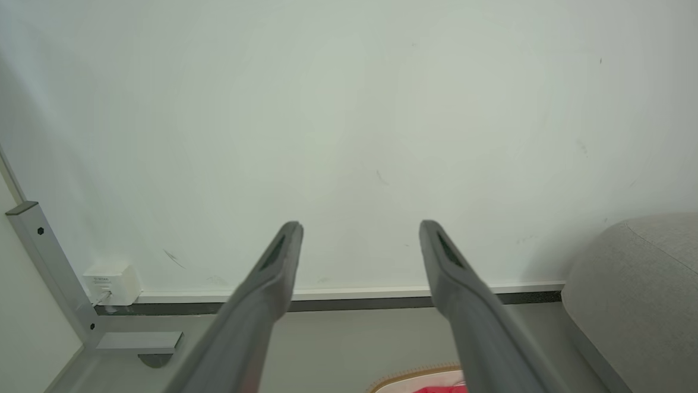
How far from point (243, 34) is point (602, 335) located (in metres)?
0.845

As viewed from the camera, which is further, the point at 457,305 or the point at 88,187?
the point at 88,187

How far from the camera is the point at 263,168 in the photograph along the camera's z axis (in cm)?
59.1

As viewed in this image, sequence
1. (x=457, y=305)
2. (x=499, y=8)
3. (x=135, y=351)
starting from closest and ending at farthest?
(x=457, y=305) < (x=499, y=8) < (x=135, y=351)

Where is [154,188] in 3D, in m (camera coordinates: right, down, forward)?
(-0.403, -0.017, 0.601)

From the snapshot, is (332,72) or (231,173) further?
(231,173)

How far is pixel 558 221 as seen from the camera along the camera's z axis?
66.8 centimetres

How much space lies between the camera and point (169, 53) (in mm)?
500

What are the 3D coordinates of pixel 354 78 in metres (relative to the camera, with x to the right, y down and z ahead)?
(0.010, -0.212, 0.527)

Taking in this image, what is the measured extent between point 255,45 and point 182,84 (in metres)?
0.151

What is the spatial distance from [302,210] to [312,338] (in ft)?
1.012

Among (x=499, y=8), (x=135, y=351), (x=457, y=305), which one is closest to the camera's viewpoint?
(x=457, y=305)

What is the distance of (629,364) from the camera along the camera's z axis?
1.480 feet

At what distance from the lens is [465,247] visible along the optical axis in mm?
689

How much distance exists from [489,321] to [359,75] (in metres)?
0.522

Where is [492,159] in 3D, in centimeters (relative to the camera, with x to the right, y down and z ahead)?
(30.0, -7.7, 59.9)

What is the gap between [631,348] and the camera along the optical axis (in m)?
0.450

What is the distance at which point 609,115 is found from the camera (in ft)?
1.851

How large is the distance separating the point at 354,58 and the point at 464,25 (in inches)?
7.67

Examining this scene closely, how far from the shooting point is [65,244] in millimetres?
648

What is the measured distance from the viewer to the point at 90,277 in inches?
24.84

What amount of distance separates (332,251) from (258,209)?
195 mm
